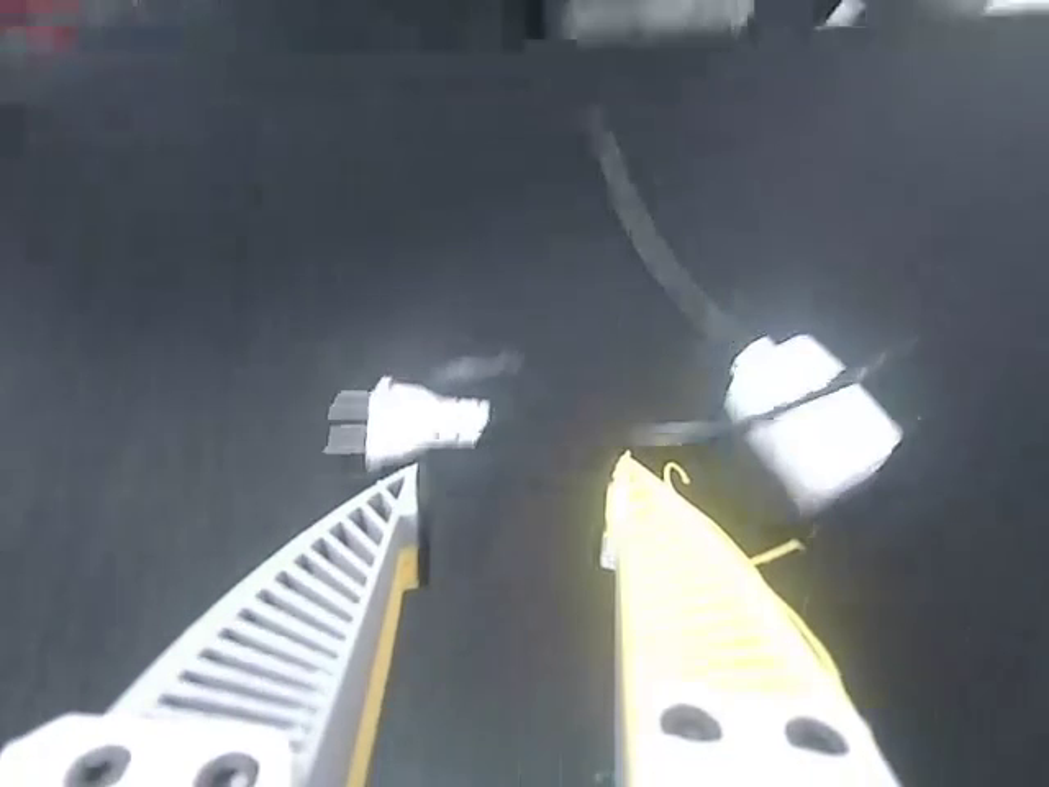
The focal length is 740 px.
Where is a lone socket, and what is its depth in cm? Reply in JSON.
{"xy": [812, 417], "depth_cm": 27.5}
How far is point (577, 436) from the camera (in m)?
0.277
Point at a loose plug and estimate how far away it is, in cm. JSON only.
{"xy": [410, 420], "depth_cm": 28.6}
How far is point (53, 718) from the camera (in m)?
0.234
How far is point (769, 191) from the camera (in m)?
0.339
